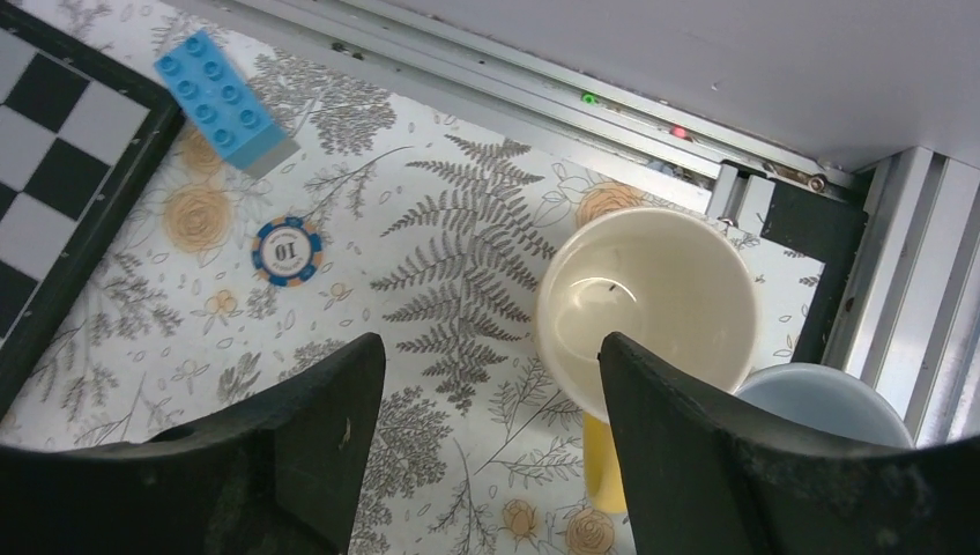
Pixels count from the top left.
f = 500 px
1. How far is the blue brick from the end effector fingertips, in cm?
20.4 cm
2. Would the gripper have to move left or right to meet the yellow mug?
right
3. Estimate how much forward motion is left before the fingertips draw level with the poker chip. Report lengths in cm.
11.4 cm
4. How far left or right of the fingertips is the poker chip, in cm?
left: 11.7 cm
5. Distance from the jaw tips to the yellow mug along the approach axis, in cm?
7.2 cm
